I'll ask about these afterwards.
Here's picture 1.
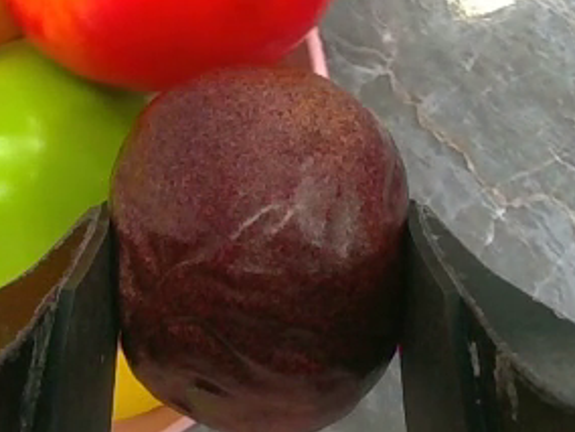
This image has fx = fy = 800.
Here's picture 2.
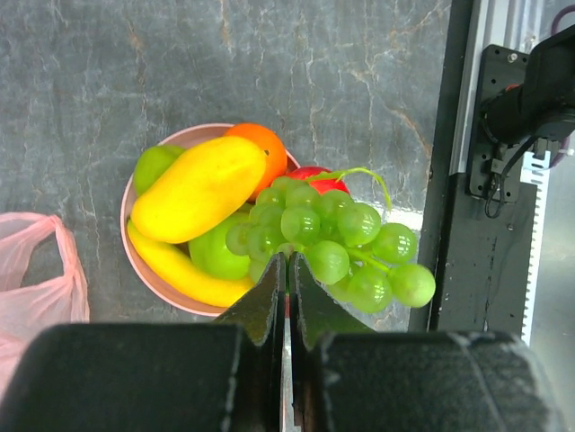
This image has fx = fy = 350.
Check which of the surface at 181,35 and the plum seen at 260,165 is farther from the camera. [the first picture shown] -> the surface at 181,35
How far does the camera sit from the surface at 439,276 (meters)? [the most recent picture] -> 0.435 m
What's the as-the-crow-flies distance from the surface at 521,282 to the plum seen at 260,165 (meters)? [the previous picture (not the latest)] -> 0.128 m
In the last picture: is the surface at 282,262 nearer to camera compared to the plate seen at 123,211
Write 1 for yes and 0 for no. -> 1
